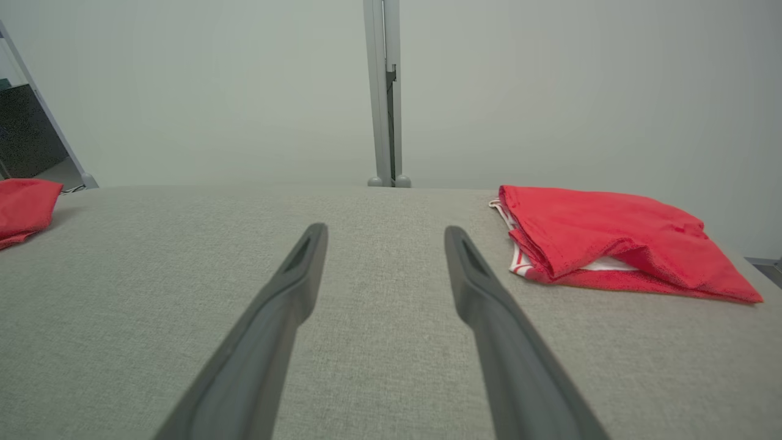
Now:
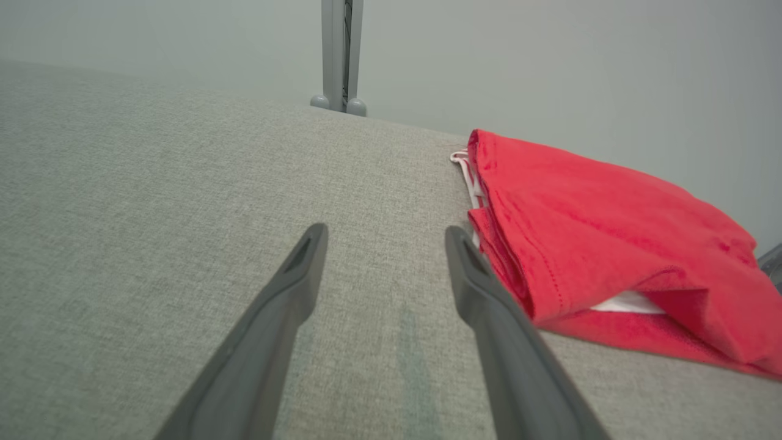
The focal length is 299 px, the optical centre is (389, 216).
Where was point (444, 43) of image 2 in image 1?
[463, 126]
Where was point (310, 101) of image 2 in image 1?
[367, 183]
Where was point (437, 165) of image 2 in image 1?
[481, 210]
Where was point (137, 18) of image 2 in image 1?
[240, 144]
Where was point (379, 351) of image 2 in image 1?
hidden
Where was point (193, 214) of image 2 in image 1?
[360, 253]
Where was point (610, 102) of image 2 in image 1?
[602, 144]
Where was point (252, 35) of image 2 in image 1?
[323, 144]
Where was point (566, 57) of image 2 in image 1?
[558, 120]
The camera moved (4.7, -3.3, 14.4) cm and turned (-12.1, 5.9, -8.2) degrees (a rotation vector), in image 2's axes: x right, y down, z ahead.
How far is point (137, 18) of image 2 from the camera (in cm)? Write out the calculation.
Same point in image 1: (240, 144)
Lens distortion: too large to triangulate
Depth by eye ≈ 53.0 cm
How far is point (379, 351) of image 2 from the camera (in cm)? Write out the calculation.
Same point in image 1: hidden, so can't triangulate
Depth by eye ≈ 12.9 cm
